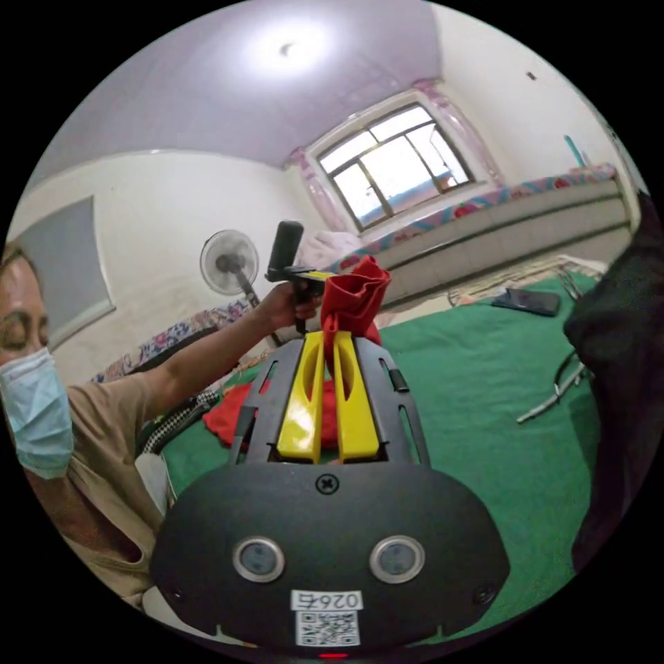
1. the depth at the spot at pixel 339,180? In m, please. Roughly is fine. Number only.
3.0
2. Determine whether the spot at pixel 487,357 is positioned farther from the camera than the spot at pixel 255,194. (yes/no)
No
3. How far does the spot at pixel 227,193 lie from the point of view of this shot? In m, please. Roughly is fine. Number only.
2.0
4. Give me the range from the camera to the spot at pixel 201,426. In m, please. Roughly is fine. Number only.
0.7
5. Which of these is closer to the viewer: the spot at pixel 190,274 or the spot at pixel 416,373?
spot at pixel 416,373
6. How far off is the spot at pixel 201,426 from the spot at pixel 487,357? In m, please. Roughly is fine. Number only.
1.1
